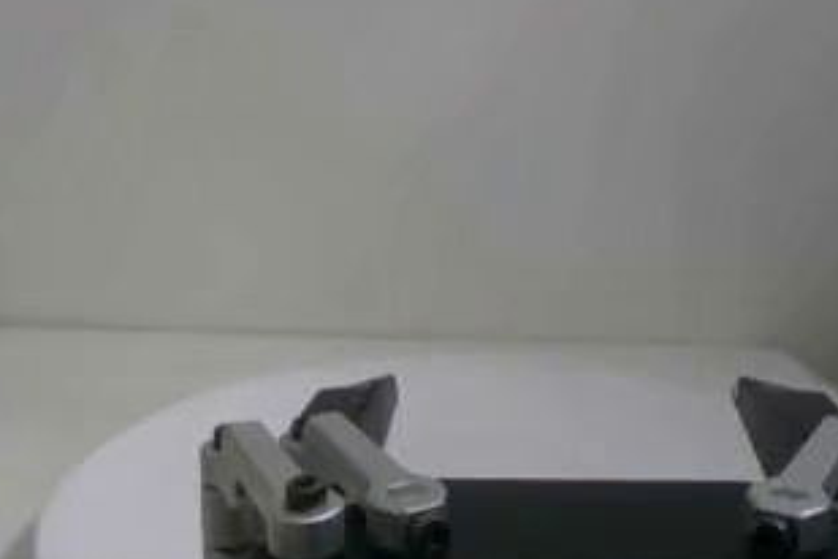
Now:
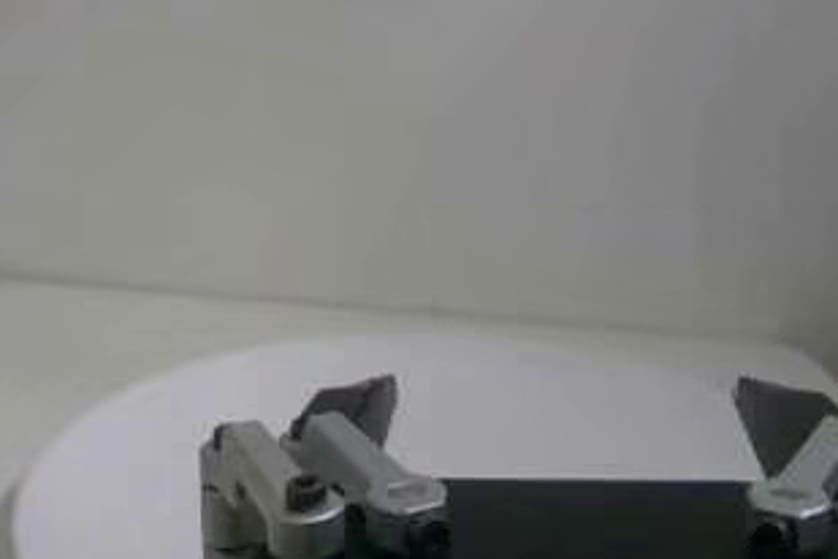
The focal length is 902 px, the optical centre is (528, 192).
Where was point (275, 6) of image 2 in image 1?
[259, 48]
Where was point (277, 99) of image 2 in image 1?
[266, 137]
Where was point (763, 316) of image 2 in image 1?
[749, 321]
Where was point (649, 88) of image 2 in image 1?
[625, 107]
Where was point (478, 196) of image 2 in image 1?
[465, 221]
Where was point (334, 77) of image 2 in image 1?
[320, 113]
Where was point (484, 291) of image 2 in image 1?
[476, 313]
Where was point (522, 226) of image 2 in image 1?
[509, 247]
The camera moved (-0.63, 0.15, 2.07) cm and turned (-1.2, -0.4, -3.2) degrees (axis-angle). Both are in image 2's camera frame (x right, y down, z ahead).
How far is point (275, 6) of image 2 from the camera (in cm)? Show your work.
In image 1: (259, 48)
Lens distortion: small
Without the rotation = (259, 48) rotated by (1.2, 0.4, 3.2) degrees = (274, 14)
Parallax in y = 14 - 6 = 8 px, too small to triangulate
Estimated depth ~ 62.5 cm
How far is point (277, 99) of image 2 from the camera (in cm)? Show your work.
In image 1: (266, 137)
Lens distortion: small
Without the rotation = (266, 137) rotated by (1.2, 0.4, 3.2) degrees = (276, 104)
Parallax in y = 104 - 99 = 5 px, too small to triangulate
Estimated depth ~ 63.5 cm
